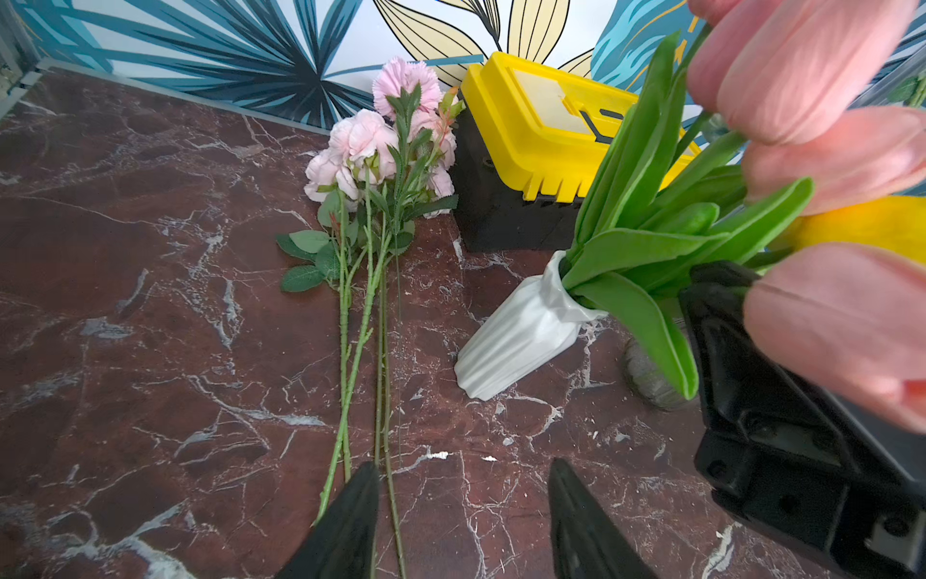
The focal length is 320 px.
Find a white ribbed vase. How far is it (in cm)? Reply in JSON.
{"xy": [515, 340], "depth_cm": 25.2}
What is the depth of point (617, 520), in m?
0.34
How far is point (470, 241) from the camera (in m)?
0.44
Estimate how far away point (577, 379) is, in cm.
41.7
